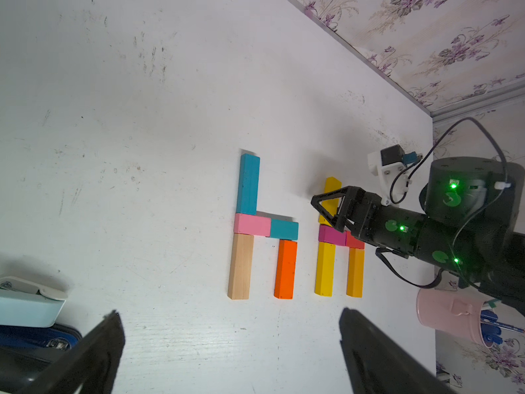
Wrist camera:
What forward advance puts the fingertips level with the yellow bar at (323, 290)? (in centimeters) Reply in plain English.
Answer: The approach-axis offset between the TCP and the yellow bar at (323, 290) is 22.6cm.
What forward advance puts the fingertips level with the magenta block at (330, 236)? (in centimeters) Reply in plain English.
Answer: The approach-axis offset between the TCP and the magenta block at (330, 236) is 28.2cm.
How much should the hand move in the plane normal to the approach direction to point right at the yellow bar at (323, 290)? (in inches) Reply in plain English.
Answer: Aligning the claw with the yellow bar at (323, 290) in the end effector's frame takes 6.3in to the right and 9.4in down.
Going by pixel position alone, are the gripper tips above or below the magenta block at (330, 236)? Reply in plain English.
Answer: In the photo, the gripper tips are below the magenta block at (330, 236).
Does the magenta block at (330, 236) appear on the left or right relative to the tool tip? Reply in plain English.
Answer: Compared with the jaws, the magenta block at (330, 236) is off to the right.
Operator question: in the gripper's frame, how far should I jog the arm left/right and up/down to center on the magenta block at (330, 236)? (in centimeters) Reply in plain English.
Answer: Aligning the claw with the magenta block at (330, 236) in gripper coordinates takes 17.9cm to the right and 16.6cm down.
